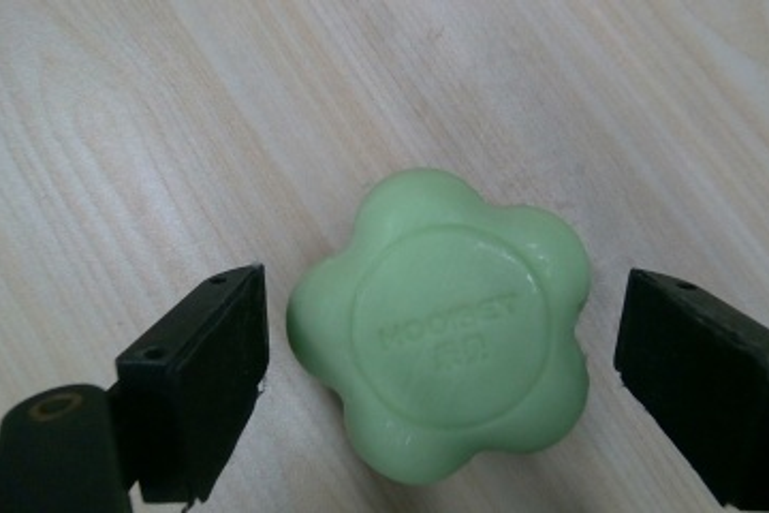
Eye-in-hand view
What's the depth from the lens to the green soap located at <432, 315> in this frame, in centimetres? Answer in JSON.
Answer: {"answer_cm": 8.9}
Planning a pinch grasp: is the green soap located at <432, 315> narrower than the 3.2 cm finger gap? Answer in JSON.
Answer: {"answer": false}
